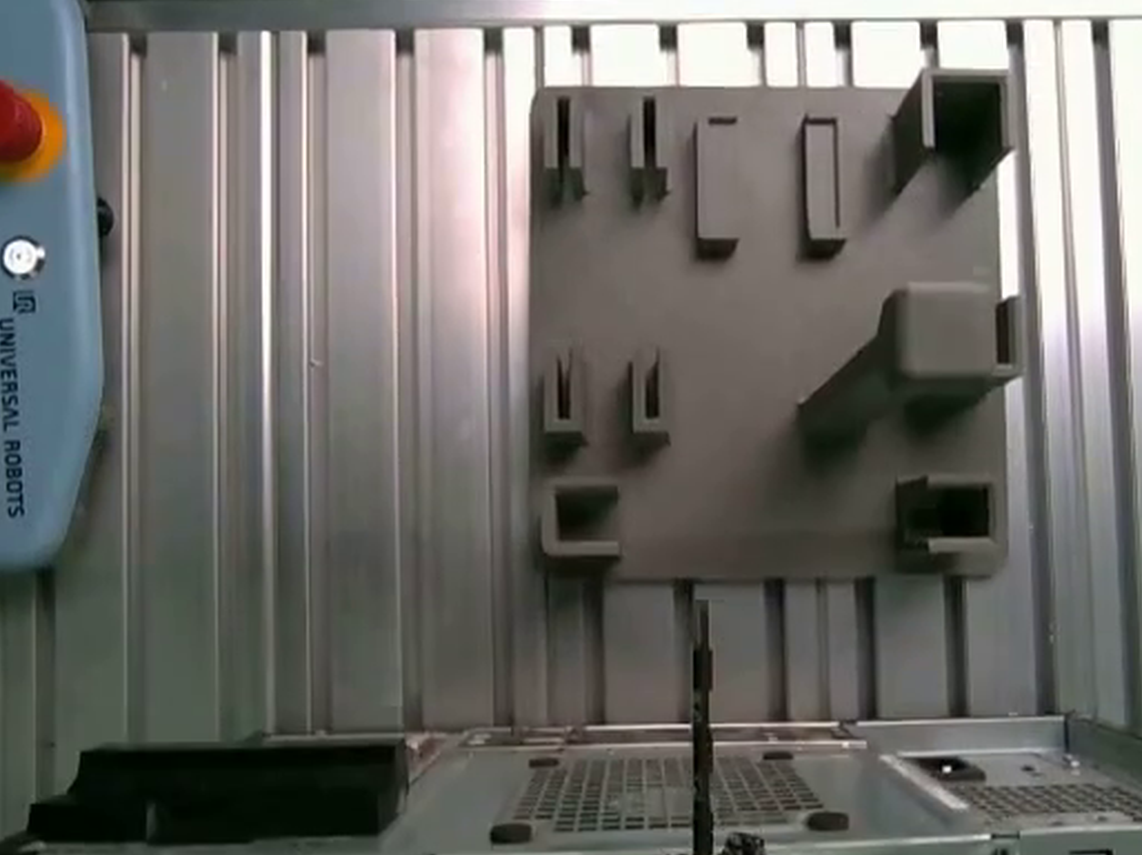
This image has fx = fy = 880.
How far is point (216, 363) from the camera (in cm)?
38.4
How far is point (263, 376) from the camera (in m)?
0.385
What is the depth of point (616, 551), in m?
0.342
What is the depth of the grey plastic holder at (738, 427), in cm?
39.1
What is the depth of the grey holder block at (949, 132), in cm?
36.7
